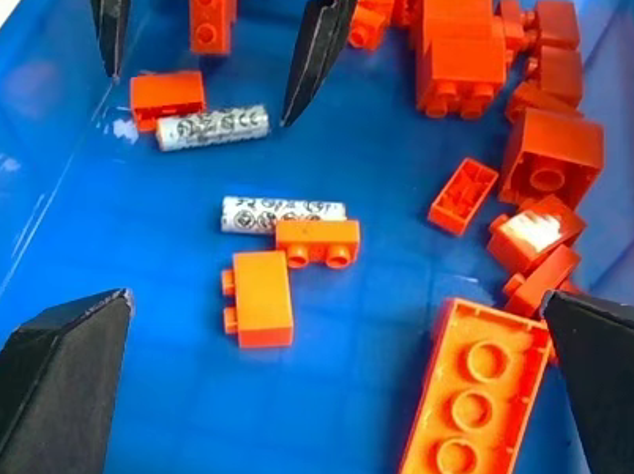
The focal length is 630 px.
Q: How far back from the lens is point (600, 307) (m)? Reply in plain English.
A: Point (600, 307) sits 0.090 m from the camera.
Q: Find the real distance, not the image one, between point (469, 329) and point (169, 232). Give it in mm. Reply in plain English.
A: Taking depth into account, point (469, 329) and point (169, 232) are 114 mm apart.
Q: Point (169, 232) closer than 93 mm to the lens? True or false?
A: False
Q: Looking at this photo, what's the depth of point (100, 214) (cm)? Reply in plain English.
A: From where the picture was taken, point (100, 214) is about 23.3 cm away.
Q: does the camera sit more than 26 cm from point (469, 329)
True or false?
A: False
